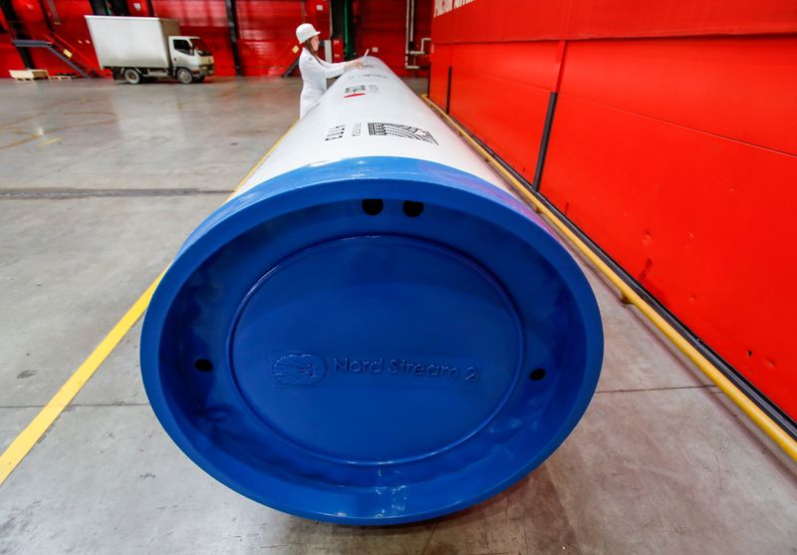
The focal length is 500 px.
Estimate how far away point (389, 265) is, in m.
1.290
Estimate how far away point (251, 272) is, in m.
1.284
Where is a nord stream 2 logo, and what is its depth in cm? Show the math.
Position in the image: (377, 370)
Endpoints: (273, 368), (480, 372)
Span in the image = sqrt((480 - 273)^2 + (372 - 368)^2) = 207 px
Actual span: about 56.1 cm
Distance from the camera = focal length * actual span / span in the image = 500 * 56.1 / 207 = 135.5 cm
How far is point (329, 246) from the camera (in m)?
1.270
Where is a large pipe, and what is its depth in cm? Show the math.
Position in the image: (373, 321)
Endpoints: (141, 369), (584, 277)
Span in the image = sqrt((584 - 141)^2 + (369 - 277)^2) = 452 px
Actual span: about 120.5 cm
Distance from the camera = focal length * actual span / span in the image = 500 * 120.5 / 452 = 133.3 cm
